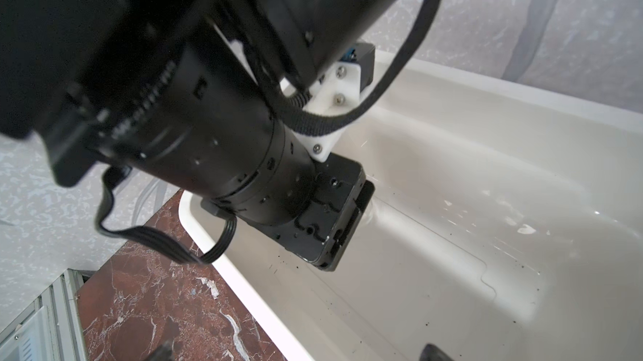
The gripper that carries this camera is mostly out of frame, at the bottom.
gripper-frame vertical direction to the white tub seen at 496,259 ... down
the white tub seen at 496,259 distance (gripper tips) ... 0.299 m
